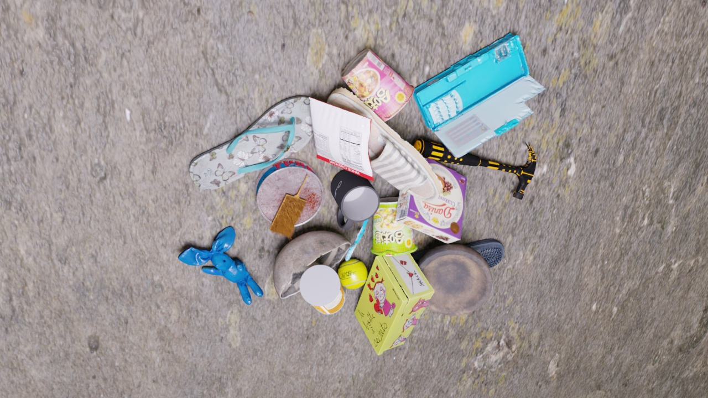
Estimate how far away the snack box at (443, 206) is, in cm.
103.9
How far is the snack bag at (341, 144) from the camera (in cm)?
91.6
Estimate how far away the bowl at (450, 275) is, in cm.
108.9
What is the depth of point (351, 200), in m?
0.973
